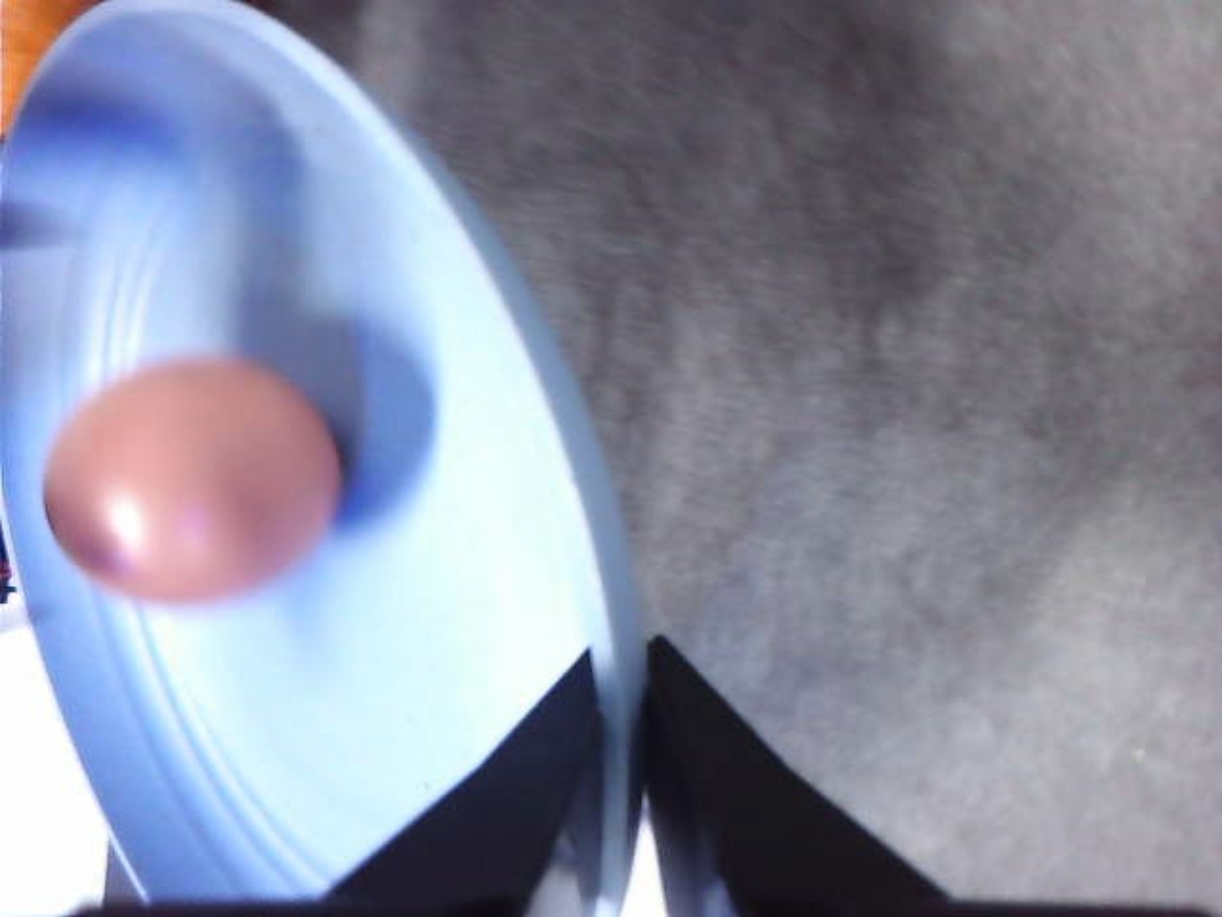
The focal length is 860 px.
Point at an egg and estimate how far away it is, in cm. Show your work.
Location: (193, 478)
Edge pixels: (44, 480), (340, 480)
Apparent span = 340 − 44 = 296 px
True span ≈ 5.3 cm
Distance = focal length × true span / apparent span = 860 × 5.3 / 296 = 15.4 cm
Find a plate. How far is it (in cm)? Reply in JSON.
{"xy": [218, 191], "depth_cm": 16.3}
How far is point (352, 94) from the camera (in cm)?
10.1
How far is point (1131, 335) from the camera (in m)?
0.14
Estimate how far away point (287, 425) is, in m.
0.16
